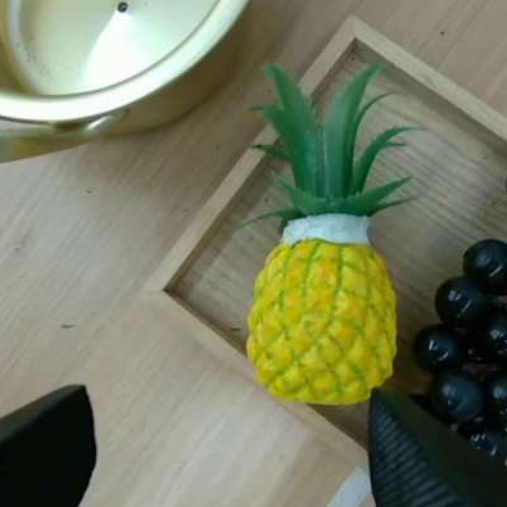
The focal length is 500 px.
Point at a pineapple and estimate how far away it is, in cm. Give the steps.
Pixel: (322, 344)
Opposite edges: (320, 403), (336, 96)
Size in pixels = sqrt((336 - 320)**2 + (403 - 96)**2) = 307 px
Physical size ~ 11.5 cm
Distance from the camera = focal length * physical size / size in pixels = 500 * 11.5 / 307 = 18.7 cm
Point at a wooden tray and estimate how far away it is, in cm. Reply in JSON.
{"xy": [465, 146], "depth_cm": 23.2}
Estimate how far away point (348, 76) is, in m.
0.238
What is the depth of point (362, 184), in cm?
19.2
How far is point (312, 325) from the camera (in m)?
0.175
